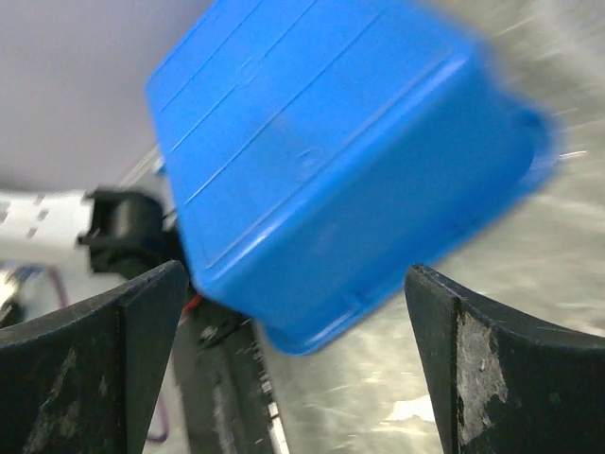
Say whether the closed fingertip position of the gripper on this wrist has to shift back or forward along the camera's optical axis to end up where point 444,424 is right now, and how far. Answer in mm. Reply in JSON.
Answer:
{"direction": "back", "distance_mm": 39}

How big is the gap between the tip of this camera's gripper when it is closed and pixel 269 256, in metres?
0.112

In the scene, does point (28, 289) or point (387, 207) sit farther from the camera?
point (28, 289)

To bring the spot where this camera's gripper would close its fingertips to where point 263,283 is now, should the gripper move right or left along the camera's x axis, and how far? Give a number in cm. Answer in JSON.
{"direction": "left", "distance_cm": 3.1}

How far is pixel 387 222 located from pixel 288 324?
4.82 inches

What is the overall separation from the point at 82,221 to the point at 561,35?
447mm

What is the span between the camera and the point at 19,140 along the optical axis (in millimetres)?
554

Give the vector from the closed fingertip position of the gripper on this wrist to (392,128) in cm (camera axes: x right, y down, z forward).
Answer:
(5.4, -7.6, 7.7)

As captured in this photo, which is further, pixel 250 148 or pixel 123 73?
pixel 123 73

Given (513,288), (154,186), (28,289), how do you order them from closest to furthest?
(513,288), (154,186), (28,289)

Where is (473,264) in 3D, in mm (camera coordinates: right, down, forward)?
(128, 31, 291)

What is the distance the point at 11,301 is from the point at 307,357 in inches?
28.17

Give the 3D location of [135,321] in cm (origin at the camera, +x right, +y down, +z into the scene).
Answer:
(-4.9, 2.7, 10.3)

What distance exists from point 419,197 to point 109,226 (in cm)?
27.6

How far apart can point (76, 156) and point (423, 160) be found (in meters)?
0.587

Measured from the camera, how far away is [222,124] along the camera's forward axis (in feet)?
1.057

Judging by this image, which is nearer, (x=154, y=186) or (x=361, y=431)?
(x=361, y=431)

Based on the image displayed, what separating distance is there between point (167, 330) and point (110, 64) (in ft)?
1.722

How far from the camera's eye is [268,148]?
0.913 feet

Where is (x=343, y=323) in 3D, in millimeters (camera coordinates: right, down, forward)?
(30, 87, 324)

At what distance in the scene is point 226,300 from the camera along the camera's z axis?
0.894 feet

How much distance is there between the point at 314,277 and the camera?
286mm

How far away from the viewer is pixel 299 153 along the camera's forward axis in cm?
25.9

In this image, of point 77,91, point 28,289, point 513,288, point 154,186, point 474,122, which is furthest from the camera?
point 28,289

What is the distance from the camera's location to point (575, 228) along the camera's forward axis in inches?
10.22

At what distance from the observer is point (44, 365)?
6.7 centimetres

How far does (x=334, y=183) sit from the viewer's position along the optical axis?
0.784 ft
